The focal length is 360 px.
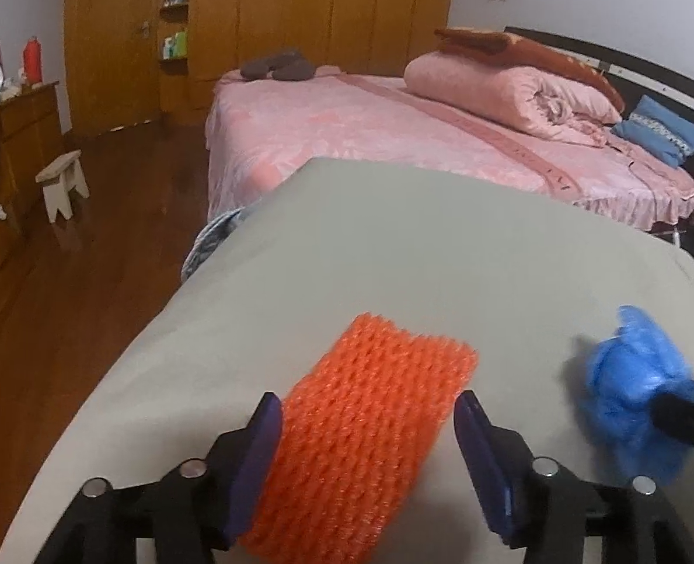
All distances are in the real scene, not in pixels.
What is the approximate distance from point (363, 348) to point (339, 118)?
30.14 inches

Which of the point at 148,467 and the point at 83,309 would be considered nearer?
the point at 148,467

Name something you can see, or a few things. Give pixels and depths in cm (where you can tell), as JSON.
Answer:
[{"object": "orange foam net", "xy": [362, 445]}, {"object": "blue plastic bag", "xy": [631, 380], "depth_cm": 12.8}, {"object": "grey table", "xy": [426, 235], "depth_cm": 28.5}]

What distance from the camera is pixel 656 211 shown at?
886 millimetres

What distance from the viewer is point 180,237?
1.285 meters

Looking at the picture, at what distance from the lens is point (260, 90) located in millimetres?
1174

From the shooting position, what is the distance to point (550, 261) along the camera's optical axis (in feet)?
0.888

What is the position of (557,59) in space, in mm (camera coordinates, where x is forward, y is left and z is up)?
(831, -650, 727)

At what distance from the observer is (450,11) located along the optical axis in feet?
8.466

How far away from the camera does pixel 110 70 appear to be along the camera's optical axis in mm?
2313

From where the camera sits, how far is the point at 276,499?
0.384ft

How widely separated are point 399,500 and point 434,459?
0.087 ft

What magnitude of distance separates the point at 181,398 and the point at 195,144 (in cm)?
247.2

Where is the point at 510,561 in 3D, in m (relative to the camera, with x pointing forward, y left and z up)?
(0.098, -0.064, -0.110)

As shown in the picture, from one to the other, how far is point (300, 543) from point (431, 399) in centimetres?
8.5

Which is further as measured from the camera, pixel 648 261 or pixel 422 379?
pixel 648 261

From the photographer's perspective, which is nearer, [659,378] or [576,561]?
[576,561]

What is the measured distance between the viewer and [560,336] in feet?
0.659
